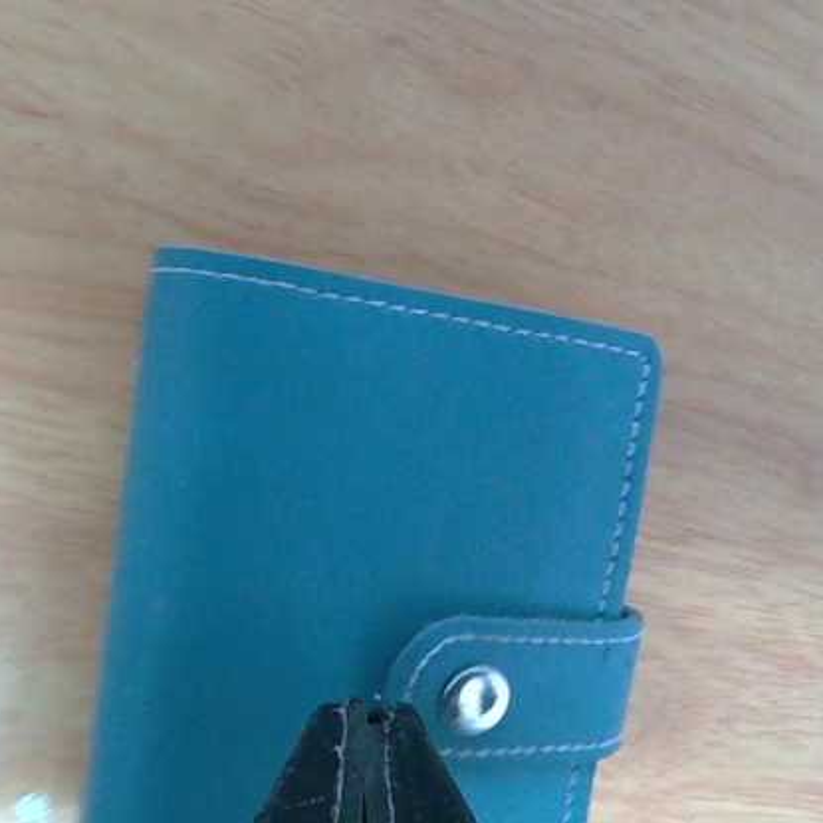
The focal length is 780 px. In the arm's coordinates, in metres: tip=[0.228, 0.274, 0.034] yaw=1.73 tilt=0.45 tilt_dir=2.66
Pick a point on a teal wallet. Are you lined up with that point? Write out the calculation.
Teal wallet: at (385, 494)
Where the gripper would land: (340, 709)
Error right in the image: about 0.006 m
Error up in the image: about 0.029 m
Image right, in the arm's axes = (cos(yaw), sin(yaw)) = (cos(1.73), sin(1.73)) = (-0.159, 0.987)
Image up, in the arm's axes = (-sin(yaw), cos(yaw)) = (-0.987, -0.159)
Move = error right * image right + error up * image up = 0.006 * (-0.159, 0.987) + 0.029 * (-0.987, -0.159) = (-0.030, 0.001) m
New position = tip + move = (0.228, 0.274) + (-0.030, 0.001) = (0.198, 0.275) m
Distance to move = sqrt((-0.030)^2 + 0.001^2) = 0.030 m
Lined up (within 0.02 m)? 0.030 >= 0.02, so no
